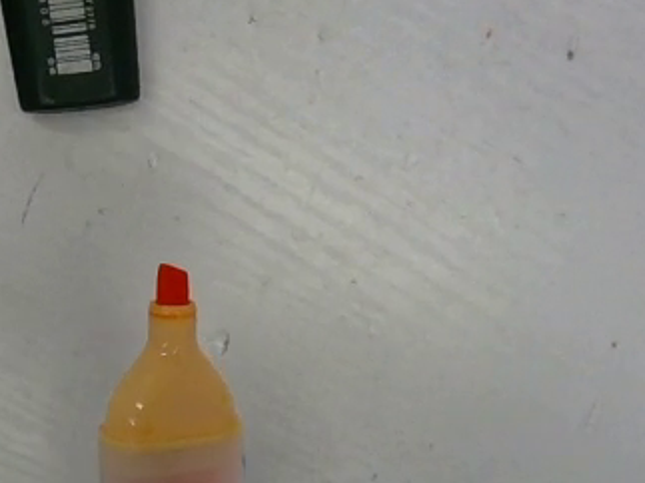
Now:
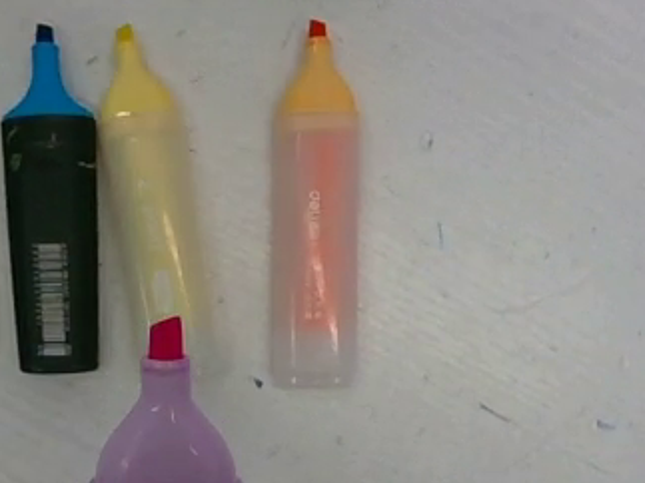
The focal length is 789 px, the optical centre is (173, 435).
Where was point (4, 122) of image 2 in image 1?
out of view
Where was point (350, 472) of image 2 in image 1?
out of view
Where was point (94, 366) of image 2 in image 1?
out of view
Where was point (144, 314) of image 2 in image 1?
out of view
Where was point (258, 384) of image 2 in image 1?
out of view
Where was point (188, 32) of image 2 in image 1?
out of view
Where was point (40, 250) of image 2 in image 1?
out of view
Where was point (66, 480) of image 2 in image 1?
out of view
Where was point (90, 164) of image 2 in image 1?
out of view
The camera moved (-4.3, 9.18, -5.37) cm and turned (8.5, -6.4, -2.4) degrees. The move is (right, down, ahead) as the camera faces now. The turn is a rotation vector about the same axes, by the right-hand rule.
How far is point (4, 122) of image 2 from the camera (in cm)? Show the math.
In image 1: out of view, so can't triangulate
Estimated depth ≈ 22.3 cm
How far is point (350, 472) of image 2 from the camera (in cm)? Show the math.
In image 1: out of view, so can't triangulate
Estimated depth ≈ 24.1 cm
